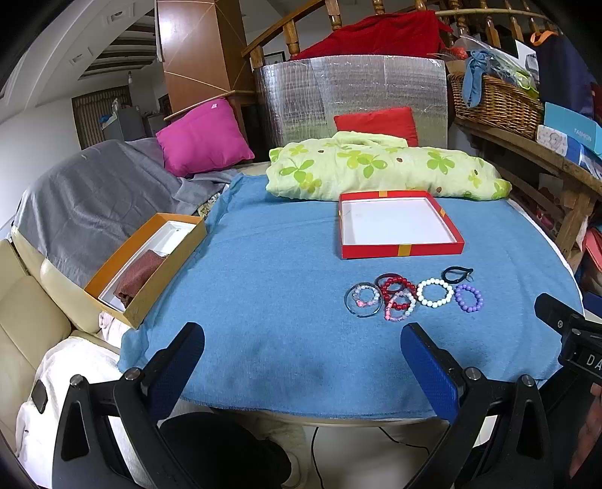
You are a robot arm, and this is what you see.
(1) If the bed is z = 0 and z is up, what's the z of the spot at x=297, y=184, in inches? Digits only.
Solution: 1.9
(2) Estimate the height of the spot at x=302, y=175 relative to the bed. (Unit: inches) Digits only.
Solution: 2.7
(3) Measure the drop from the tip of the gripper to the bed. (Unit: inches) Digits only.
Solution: 7.9
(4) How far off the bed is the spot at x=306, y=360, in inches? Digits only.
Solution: 0.0
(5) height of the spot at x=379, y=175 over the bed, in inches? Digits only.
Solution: 2.1
